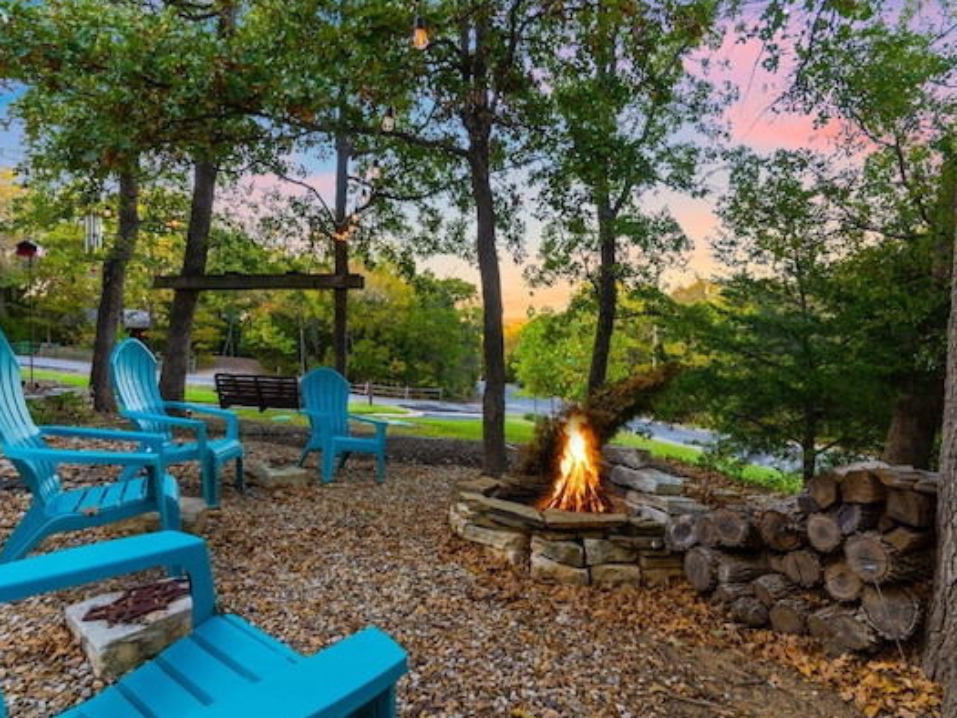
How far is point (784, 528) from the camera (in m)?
2.539
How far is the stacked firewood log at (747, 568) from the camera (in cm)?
259.4
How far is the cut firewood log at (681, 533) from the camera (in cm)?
283.4
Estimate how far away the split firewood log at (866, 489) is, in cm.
232.0
